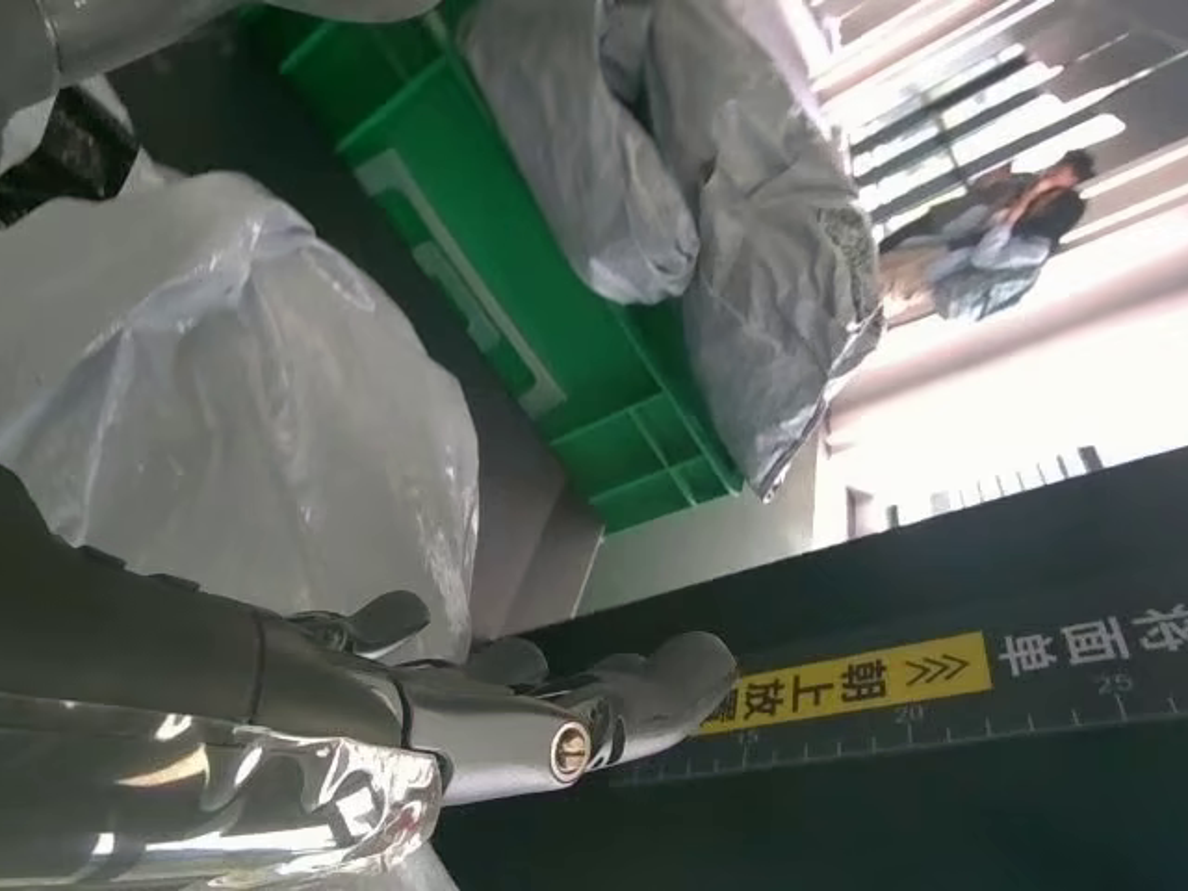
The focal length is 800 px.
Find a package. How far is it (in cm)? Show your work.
Pixel: (581, 149)
Endpoints: (522, 172), (637, 124)
Apparent size = √((637 − 522)² + (172 − 124)²) = 125 px
Real size ≈ 5.8 cm
Distance from the camera = focal length × real size ÷ apparent size = 800 × 5.8 ÷ 125 = 37.1 cm
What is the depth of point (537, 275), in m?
0.428
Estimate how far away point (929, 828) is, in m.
0.189
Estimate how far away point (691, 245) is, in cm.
38.6
